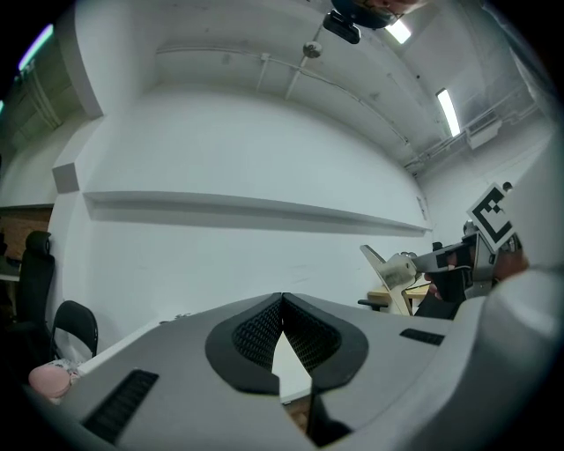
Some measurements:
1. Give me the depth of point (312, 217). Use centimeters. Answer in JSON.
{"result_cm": 114.3}
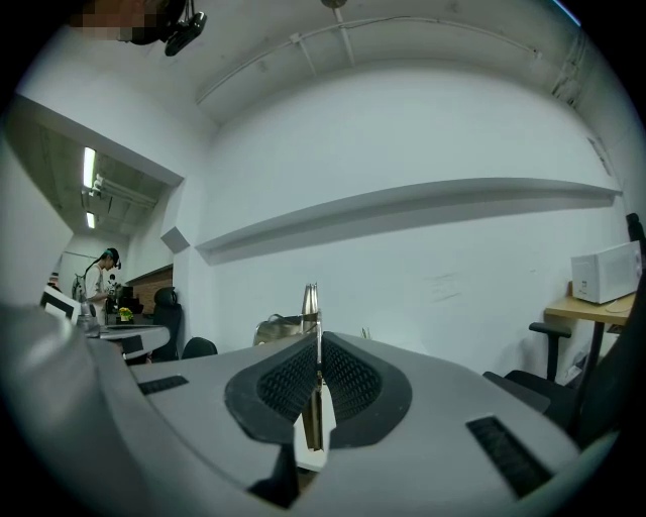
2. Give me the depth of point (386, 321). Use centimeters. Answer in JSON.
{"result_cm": 70.4}
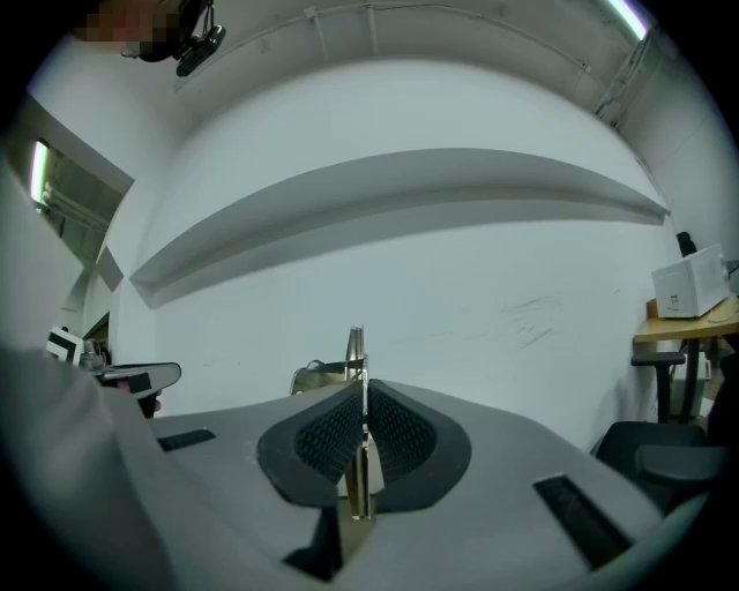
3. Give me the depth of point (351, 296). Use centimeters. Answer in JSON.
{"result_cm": 47.3}
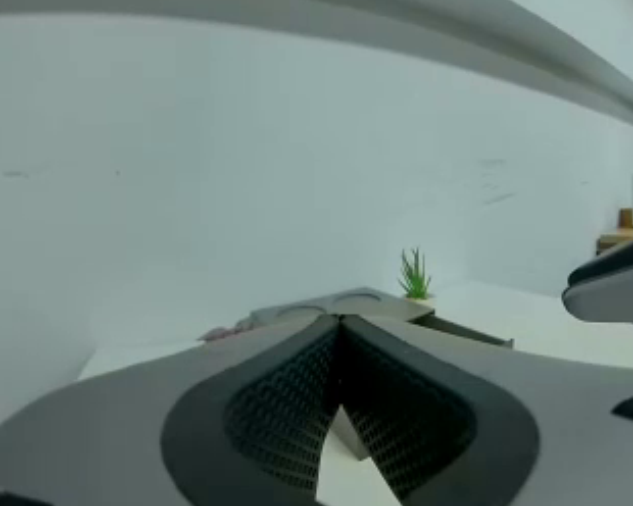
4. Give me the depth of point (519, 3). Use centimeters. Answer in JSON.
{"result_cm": 54.7}
